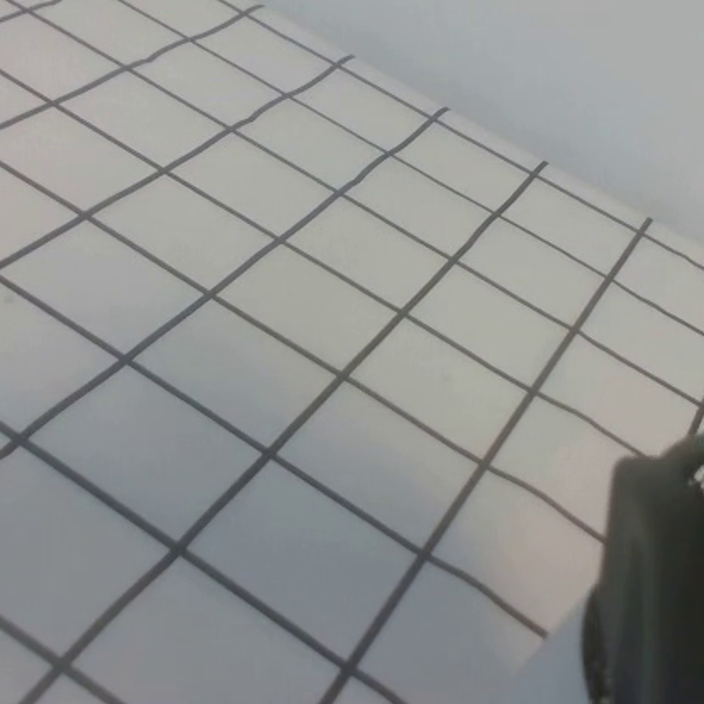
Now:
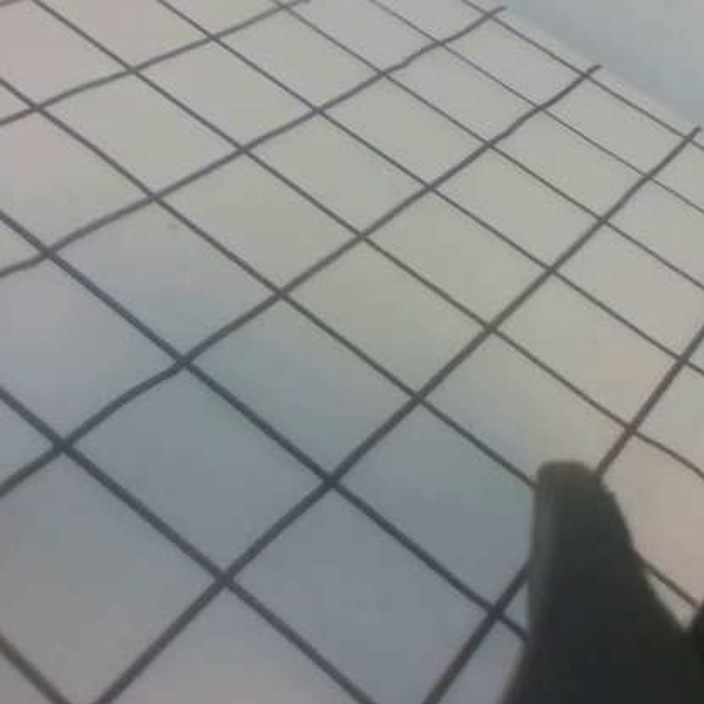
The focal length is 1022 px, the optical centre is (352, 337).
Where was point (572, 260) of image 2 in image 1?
[423, 301]
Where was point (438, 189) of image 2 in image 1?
[288, 241]
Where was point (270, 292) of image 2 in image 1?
[114, 359]
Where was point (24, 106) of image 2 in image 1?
out of view
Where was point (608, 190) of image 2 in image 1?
[458, 230]
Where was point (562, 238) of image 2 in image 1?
[413, 280]
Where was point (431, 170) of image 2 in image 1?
[281, 222]
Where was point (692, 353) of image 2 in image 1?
[543, 384]
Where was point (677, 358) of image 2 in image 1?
[528, 390]
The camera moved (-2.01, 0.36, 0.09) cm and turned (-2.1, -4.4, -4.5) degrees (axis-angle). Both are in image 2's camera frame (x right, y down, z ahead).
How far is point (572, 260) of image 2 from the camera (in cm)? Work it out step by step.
Same point in image 1: (423, 301)
Lens distortion: small
Corrected for the turn = (423, 301) rotated by (2.1, 4.4, 4.5) degrees = (507, 272)
Parallax in x = 507 - 572 = -65 px
Pixels from centre = 507 - 352 = 155 px
Depth = (focal length * move right - pixels from centre * move ahead) / parallax = (1022 * (-2.01) - 155 * 0.09) / (-65) = (-2054.22 - 13.95) / (-65) = -2068.17 / (-65) = 31.8 cm
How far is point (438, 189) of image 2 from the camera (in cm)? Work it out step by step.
Same point in image 1: (288, 241)
Lens distortion: small
Corrected for the turn = (288, 241) rotated by (2.1, 4.4, 4.5) degrees = (376, 202)
Parallax in x = 376 - 438 = -62 px
Pixels from centre = 376 - 352 = 24 px
Depth = (focal length * move right - pixels from centre * move ahead) / parallax = (1022 * (-2.01) - 24 * 0.09) / (-62) = (-2054.22 - 2.16) / (-62) = -2056.38 / (-62) = 33.2 cm
